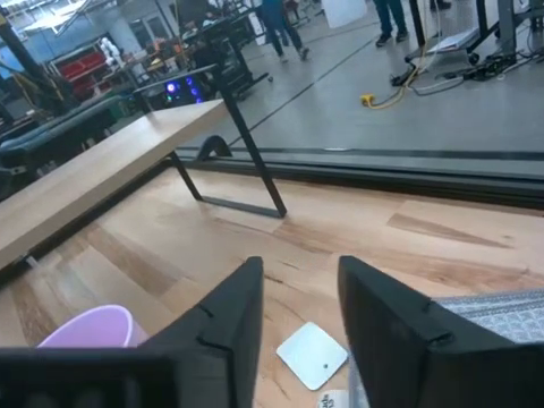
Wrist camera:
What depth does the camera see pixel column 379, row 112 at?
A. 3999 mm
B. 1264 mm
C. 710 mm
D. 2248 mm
D
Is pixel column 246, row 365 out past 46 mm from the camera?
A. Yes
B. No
A
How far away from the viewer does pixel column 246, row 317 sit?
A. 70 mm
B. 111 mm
A
